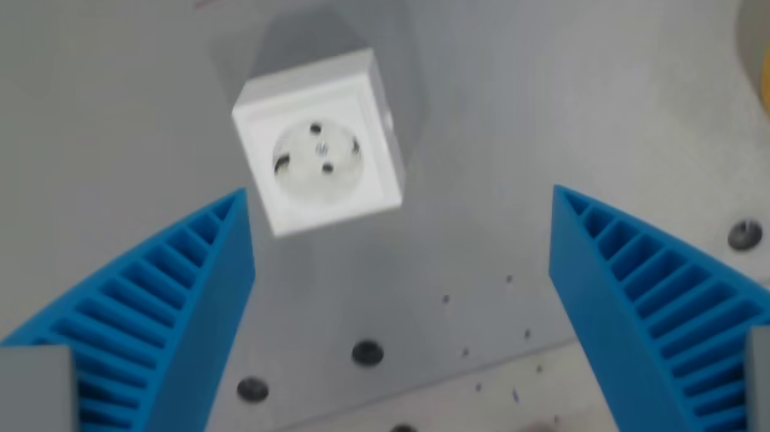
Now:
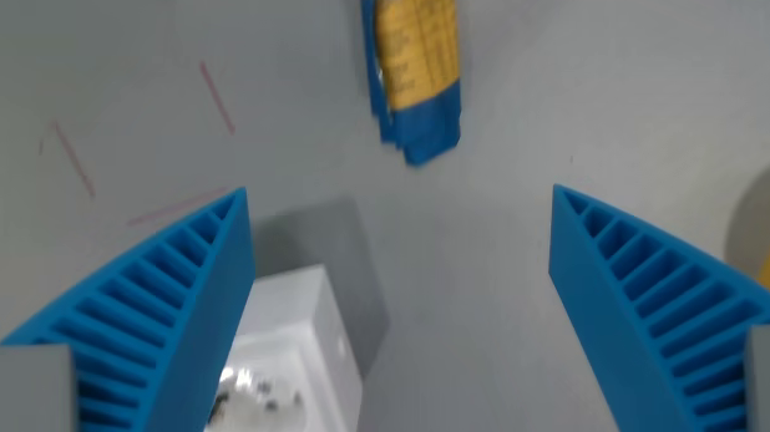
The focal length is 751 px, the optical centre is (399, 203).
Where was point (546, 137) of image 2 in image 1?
out of view
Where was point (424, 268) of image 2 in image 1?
[462, 52]
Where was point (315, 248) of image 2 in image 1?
[364, 30]
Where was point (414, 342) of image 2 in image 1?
[451, 127]
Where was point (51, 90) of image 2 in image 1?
out of view
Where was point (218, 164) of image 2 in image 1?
out of view
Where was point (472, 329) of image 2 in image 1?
[504, 113]
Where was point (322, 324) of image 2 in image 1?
[374, 85]
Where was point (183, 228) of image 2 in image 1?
on the gripper
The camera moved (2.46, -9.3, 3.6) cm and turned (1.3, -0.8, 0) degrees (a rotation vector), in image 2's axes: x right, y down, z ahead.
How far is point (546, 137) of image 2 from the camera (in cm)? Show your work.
In image 1: out of view, so can't triangulate
Depth ≈ 30.6 cm
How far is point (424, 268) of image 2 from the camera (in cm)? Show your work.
In image 1: (462, 52)
Lens distortion: small
With the camera's turn undone = (462, 52) rotated by (-1.3, 0.8, 0) degrees = (472, 69)
Parallax in y = 69 - 268 = -199 px
Pixels from centre = 69 - 203 = -134 px
Depth = (focal length · move down - pixels from centre · move ahead) / parallax = (751 · (-9.3) - (-134) · 3.6) / (-199) = (-6984.3 - (-482.4)) / (-199) = -6501.9 / (-199) = 32.7 cm
